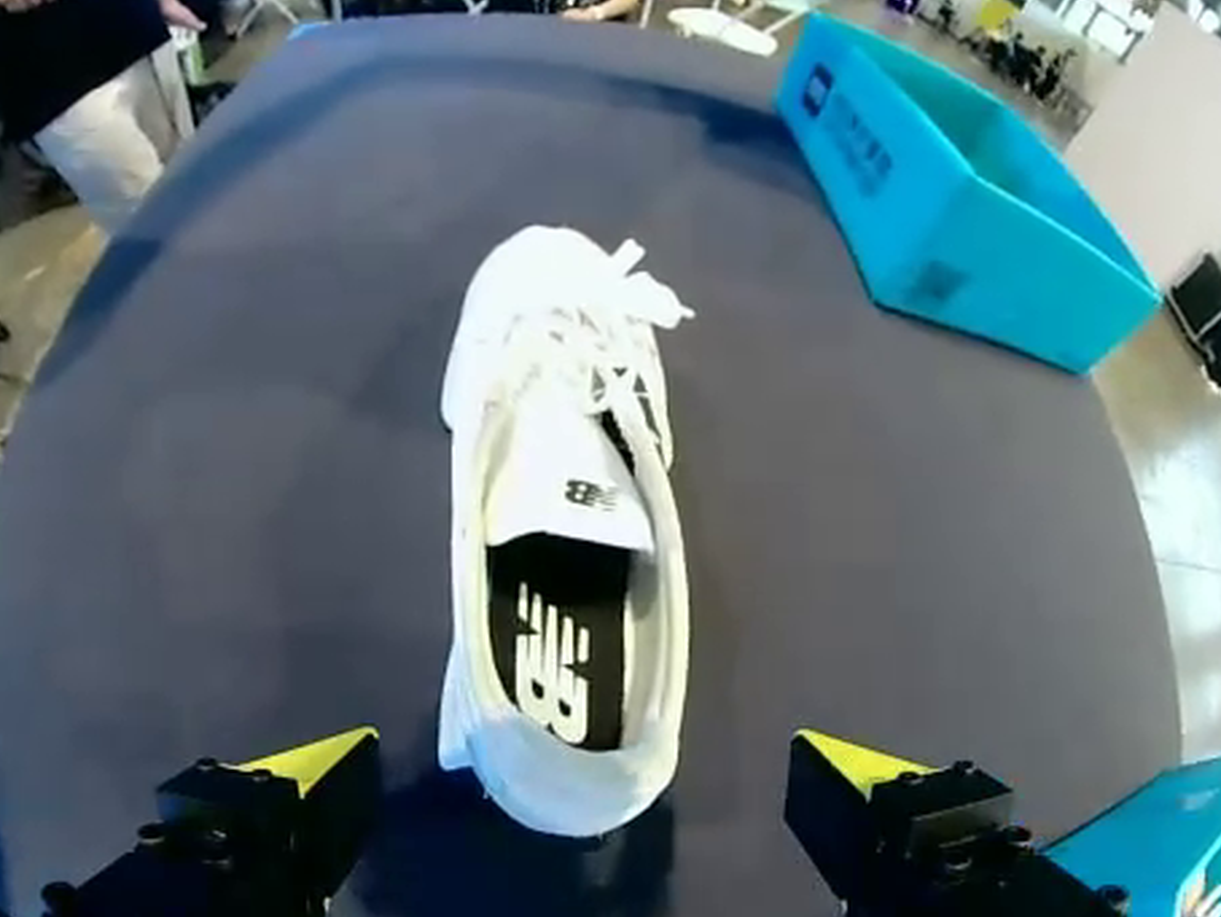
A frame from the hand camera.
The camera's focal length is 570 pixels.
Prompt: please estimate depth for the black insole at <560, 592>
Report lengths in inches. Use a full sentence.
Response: The distance between the lens and the black insole at <560, 592> is 8.7 inches.

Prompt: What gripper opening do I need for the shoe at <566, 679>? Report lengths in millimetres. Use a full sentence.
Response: Measured across, the shoe at <566, 679> comes to 72 millimetres.

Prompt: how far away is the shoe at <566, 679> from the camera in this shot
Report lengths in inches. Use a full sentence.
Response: The range from the camera to the shoe at <566, 679> is 8.2 inches.

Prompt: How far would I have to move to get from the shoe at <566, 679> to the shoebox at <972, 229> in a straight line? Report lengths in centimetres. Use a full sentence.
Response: Going straight from the shoe at <566, 679> to the shoebox at <972, 229> covers 38.8 centimetres.

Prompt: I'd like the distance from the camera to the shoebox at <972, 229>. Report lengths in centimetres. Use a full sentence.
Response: The camera sees the shoebox at <972, 229> at a depth of 28.3 centimetres.

